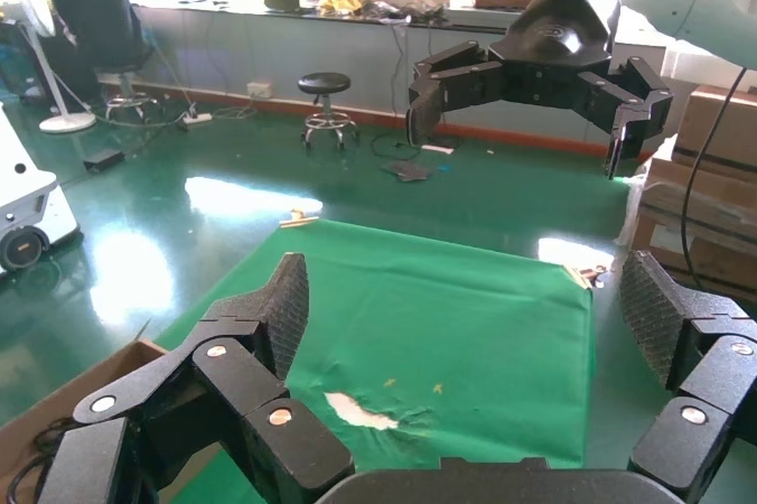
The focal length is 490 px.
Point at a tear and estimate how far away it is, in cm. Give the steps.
Location: (346, 408)
Edges: (326, 397), (386, 430)
Apparent span = √((386 − 326)² + (430 − 397)²) = 68 px
Physical span ≈ 8.8 cm
Depth = focal length × physical span ÷ apparent span = 490 × 8.8 ÷ 68 = 63.4 cm
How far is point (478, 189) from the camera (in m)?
2.764
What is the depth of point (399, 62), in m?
3.289
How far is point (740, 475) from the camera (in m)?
1.244
